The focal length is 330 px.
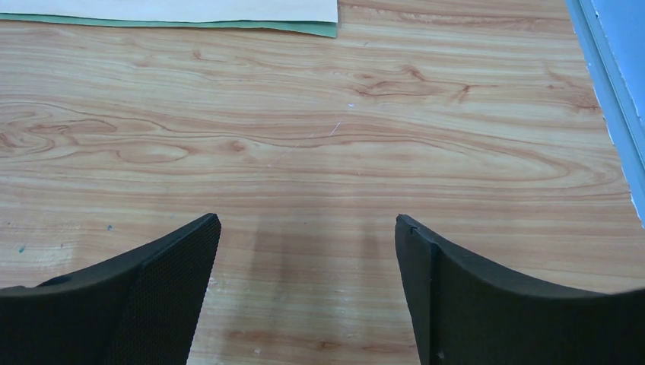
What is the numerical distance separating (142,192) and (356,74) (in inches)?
6.46

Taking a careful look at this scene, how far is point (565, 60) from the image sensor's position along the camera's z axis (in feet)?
0.843

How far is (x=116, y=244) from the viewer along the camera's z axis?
184mm

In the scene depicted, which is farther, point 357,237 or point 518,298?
point 357,237

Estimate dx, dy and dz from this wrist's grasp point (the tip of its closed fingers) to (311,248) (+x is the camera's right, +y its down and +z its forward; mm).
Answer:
(1, 20, 40)

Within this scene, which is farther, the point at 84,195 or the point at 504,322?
the point at 84,195

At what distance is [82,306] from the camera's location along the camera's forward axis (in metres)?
0.064

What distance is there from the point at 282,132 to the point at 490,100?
15.3 centimetres

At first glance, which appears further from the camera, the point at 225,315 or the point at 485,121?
the point at 485,121

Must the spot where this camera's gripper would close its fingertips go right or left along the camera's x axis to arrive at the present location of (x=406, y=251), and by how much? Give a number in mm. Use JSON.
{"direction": "right", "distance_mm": 41}

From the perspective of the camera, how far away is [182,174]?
0.203 meters

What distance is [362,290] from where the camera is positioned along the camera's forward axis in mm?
182

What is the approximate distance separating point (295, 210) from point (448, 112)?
0.130m

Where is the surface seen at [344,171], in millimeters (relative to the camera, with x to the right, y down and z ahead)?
(16, -6, 209)

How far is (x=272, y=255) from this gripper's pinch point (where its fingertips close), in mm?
49

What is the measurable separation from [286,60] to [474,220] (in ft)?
0.558

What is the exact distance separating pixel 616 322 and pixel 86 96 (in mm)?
276

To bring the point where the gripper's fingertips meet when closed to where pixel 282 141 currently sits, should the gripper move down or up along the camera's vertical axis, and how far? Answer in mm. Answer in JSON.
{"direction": "up", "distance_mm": 45}

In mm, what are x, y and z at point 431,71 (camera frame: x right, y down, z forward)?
(84, -82, 245)

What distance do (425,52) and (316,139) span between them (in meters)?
0.117

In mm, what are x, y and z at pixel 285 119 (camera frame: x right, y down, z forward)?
(-23, -41, 222)

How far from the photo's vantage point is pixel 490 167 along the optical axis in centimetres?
21.6

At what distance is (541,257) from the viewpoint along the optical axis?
19.4cm

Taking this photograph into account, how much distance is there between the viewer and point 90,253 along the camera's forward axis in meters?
0.181

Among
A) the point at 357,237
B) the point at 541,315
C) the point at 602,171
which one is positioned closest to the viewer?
the point at 541,315

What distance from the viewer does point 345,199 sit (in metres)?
0.202

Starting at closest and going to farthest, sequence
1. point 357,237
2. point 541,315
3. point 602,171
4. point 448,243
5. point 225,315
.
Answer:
point 541,315 → point 448,243 → point 225,315 → point 357,237 → point 602,171
